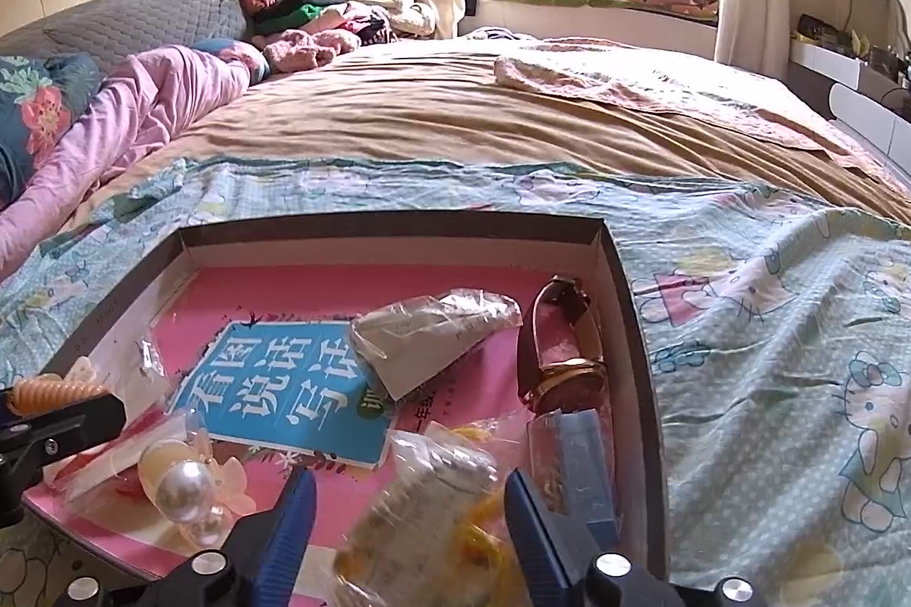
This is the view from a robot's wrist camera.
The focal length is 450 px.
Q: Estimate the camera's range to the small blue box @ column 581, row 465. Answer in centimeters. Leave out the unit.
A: 12.7
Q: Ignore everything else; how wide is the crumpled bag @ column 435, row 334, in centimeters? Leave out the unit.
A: 3.2
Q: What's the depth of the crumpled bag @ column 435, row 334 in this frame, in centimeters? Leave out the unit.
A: 18.8
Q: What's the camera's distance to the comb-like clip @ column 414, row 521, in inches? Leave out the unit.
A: 5.1
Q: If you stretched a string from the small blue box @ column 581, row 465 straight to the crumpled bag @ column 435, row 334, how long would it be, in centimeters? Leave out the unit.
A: 8.6
